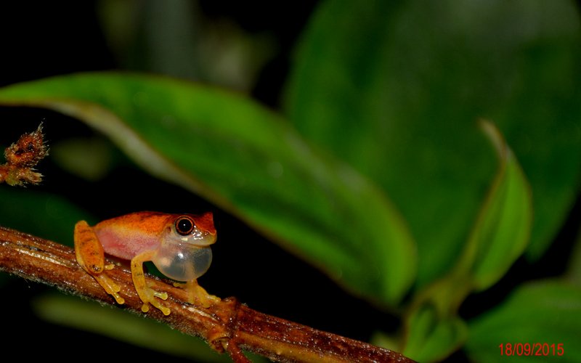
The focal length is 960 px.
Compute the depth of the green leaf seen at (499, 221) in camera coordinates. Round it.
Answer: It's roughly 7 in from the lens.
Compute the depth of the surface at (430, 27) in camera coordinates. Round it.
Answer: It's roughly 9 in from the lens.
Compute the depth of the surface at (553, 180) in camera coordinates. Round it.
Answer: It's roughly 8 in from the lens.
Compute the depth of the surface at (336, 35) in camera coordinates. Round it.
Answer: It's roughly 9 in from the lens.
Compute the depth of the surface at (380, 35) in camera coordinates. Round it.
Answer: It's roughly 9 in from the lens.
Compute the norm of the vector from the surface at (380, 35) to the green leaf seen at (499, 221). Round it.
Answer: Looks like 3 in.
